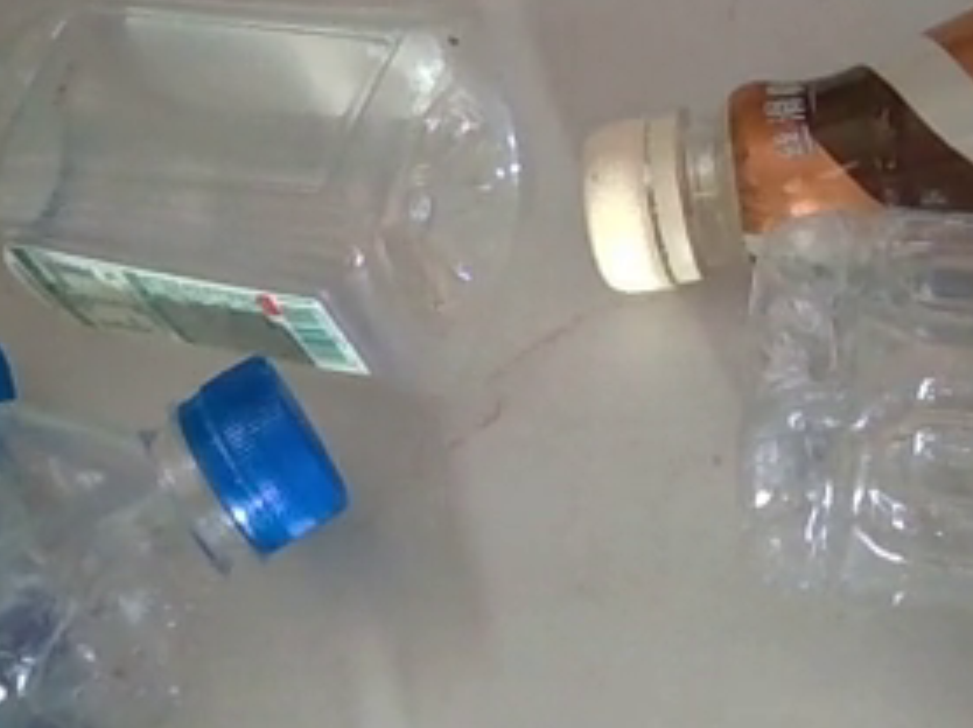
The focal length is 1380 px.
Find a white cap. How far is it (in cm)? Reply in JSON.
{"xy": [635, 162], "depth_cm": 24.8}
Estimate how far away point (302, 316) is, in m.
0.240
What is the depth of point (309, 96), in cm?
23.5
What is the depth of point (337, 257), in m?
0.227
